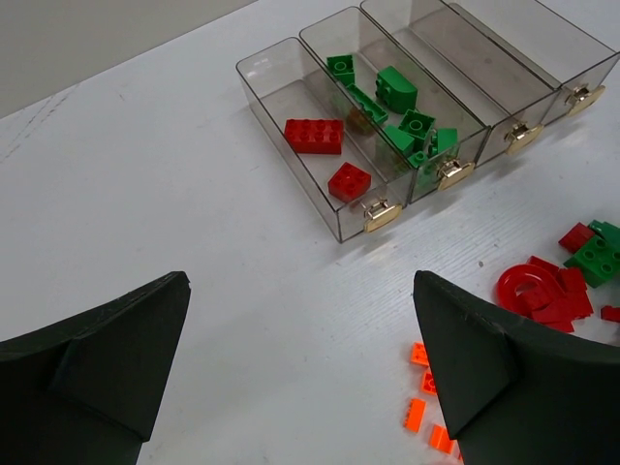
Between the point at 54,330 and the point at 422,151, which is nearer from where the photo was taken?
the point at 54,330

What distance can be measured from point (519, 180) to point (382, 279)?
0.176 m

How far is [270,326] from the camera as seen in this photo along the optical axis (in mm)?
345

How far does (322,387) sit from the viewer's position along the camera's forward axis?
1.044 ft

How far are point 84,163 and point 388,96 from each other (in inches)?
14.50

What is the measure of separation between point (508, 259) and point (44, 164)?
0.535 metres

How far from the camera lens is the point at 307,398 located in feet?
1.035

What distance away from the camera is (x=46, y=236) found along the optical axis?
414mm

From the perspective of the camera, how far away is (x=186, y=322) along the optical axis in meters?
0.356

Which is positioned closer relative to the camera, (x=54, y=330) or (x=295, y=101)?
(x=54, y=330)

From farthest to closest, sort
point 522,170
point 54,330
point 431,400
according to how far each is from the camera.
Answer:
1. point 522,170
2. point 431,400
3. point 54,330

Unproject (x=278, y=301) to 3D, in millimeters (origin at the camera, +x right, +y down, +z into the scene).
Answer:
(-32, 60, 354)

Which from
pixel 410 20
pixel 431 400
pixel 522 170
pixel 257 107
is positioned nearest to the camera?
pixel 431 400

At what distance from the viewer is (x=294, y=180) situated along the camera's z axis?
411 millimetres

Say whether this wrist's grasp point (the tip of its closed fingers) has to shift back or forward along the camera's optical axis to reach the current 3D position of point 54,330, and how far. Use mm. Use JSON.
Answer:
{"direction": "back", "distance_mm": 61}

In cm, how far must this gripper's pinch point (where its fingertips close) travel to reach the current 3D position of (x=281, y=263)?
22.2

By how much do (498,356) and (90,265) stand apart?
413 millimetres

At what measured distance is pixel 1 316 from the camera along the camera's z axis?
0.379 m

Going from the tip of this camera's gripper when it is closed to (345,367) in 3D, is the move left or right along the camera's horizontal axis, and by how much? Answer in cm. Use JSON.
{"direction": "right", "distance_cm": 3.4}

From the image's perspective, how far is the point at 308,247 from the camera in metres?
0.375

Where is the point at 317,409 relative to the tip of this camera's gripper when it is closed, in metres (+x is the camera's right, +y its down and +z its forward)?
(0.010, 0.125, 0.162)

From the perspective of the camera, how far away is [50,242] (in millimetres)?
410

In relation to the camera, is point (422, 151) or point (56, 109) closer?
point (422, 151)

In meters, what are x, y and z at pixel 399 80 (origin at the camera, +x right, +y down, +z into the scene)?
(0.094, -0.170, 0.408)

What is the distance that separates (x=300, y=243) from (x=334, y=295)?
0.208ft

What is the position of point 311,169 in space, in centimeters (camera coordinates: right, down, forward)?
(-0.1, -7.5, 41.3)

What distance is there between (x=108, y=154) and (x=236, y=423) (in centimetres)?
34.7
